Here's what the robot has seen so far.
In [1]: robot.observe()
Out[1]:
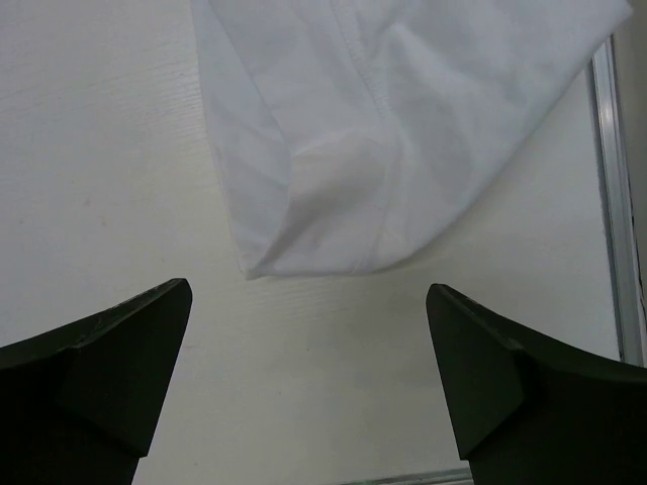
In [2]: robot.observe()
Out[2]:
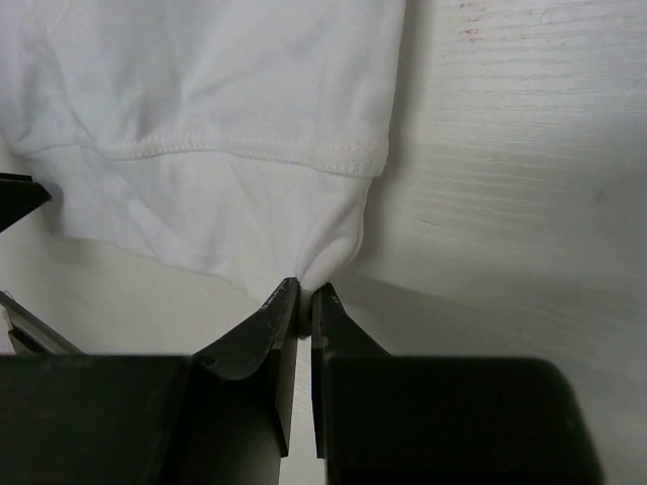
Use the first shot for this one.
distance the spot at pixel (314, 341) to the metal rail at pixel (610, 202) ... 0.252 m
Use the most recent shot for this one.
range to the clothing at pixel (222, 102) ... 0.158 m
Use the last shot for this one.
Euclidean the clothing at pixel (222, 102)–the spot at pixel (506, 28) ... 0.104 m
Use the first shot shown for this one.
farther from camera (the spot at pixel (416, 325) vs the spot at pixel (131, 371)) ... the spot at pixel (416, 325)
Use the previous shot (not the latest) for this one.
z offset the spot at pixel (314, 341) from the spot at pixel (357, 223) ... 0.080 m
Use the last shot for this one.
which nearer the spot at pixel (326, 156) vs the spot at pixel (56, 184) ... the spot at pixel (326, 156)
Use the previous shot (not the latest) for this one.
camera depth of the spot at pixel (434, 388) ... 0.332 m
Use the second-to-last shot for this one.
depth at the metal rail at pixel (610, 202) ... 0.292 m
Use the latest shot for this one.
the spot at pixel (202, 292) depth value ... 0.238 m
